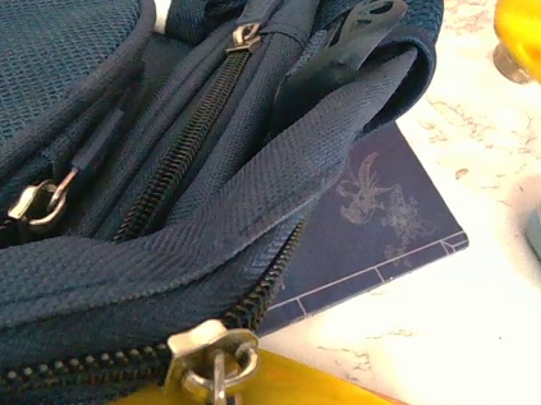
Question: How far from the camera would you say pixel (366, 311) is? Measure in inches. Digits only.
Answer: 10.1

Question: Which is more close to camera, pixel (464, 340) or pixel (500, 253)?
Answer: pixel (464, 340)

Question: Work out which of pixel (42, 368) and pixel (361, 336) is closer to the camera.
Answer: pixel (42, 368)

